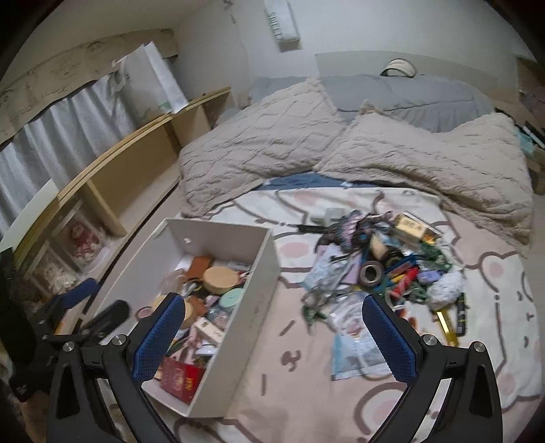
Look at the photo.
Question: Looking at this photo, what's the depth of point (147, 161) in millimeters? Roughly is fine. Digits only.
Answer: 863

Question: Tell me if the box at pixel (248, 306) is nearer to the camera than 100mm.
Answer: No

Question: Give an estimate of the distance between the box at pixel (248, 306) and point (212, 320). Use millimeters. Roughly is fine. Digits only.
Answer: 84

Question: Work out how far point (212, 320) is from the camera's viewpoint. Use millimeters. Roughly is fine. Digits only.
Answer: 306

Question: Point (161, 89) and point (147, 161): distance in millimeters? Roughly is fine. Digits only.
Answer: 381

Question: Is point (415, 315) more remote from the camera than point (266, 153)?
Answer: No

